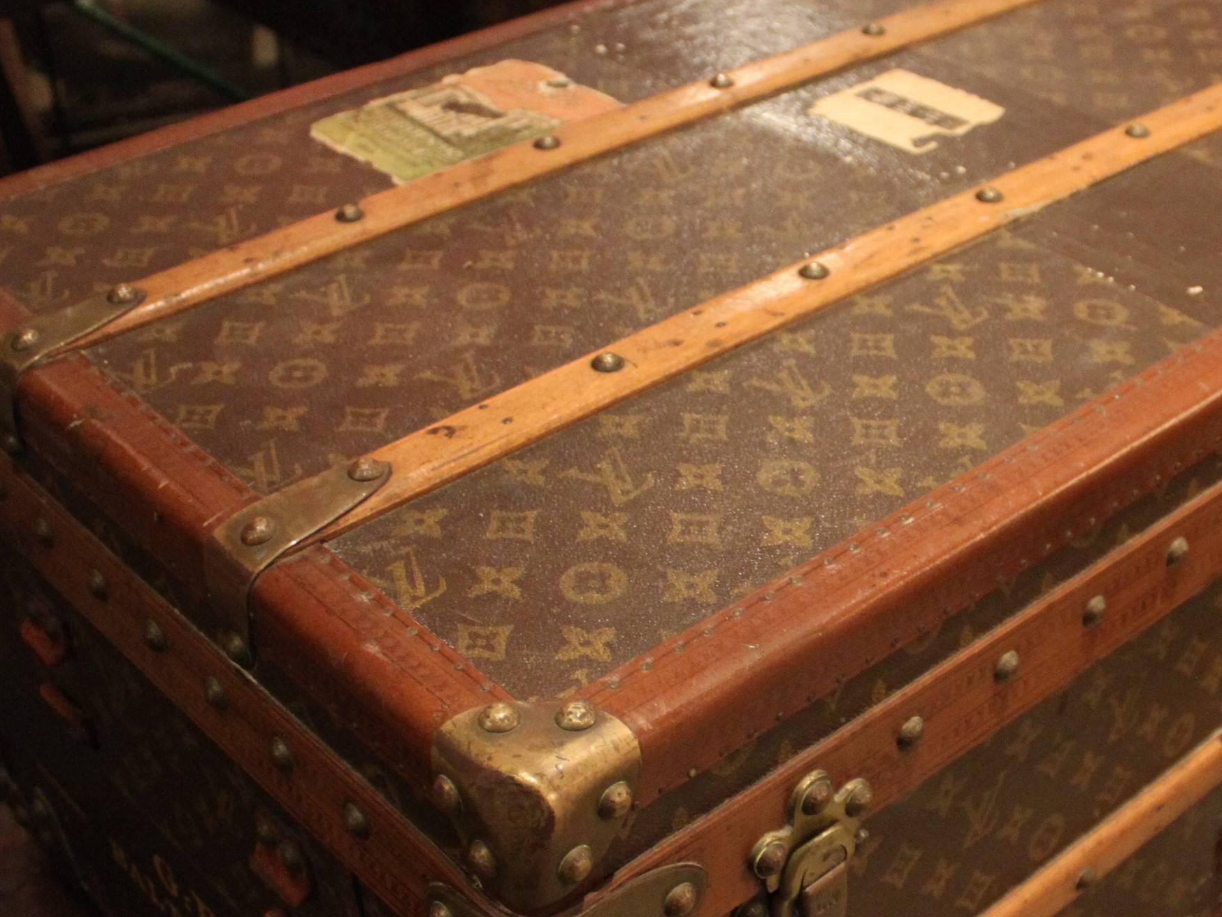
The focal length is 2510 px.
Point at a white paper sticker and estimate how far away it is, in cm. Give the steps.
Location: (906, 110)
Edges: (814, 105), (1005, 115)
Apparent size = √((1005 − 814)² + (115 − 105)²) = 191 px
Physical size ≈ 9.7 cm
Distance from the camera = focal length × physical size / apparent size = 2510 × 9.7 / 191 = 127.5 cm
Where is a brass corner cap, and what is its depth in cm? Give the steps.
Location: (536, 793)
Edges: (527, 912), (544, 701)
Apparent size = √((544 − 527)² + (912 − 701)²) = 212 px
Physical size ≈ 7.7 cm
Distance from the camera = focal length × physical size / apparent size = 2510 × 7.7 / 212 = 91.2 cm
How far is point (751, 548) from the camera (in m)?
1.01
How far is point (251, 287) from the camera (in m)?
1.12
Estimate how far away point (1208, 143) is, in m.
1.26
